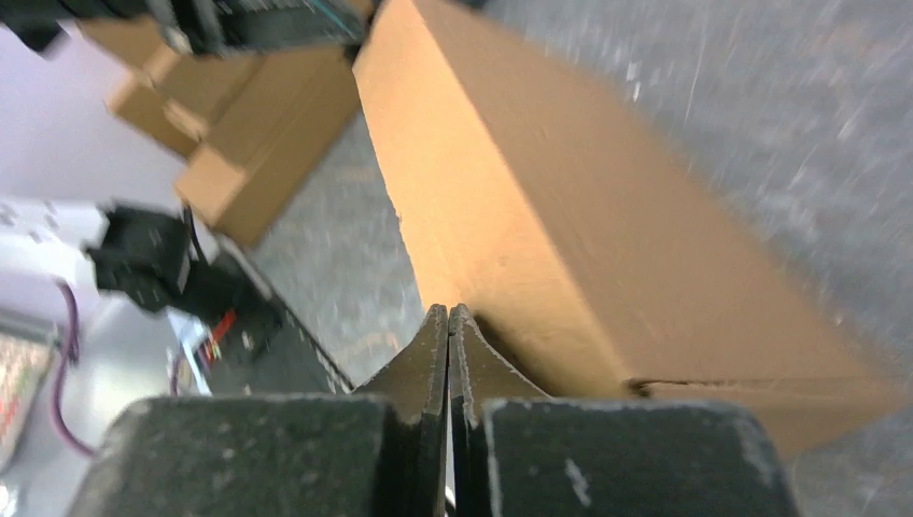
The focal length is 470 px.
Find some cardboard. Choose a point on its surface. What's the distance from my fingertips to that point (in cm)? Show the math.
Where the fingertips would meet: at (449, 312), depth ≈ 15.0 cm
Cardboard: at (290, 113), depth ≈ 55.3 cm
Forward = object depth - fingertip depth = 55.3 - 15.0 = 40.3 cm
Right of the fingertips ≈ -19.4 cm
Down from the fingertips ≈ -19.2 cm
Straight-line distance = sqrt(forward^2 + right^2 + down^2) = sqrt(40.3^2 + (-19.4)^2 + (-19.2)^2) = 48.7 cm
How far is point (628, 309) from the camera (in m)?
0.12
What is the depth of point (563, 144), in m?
0.19
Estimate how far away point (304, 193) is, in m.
0.57
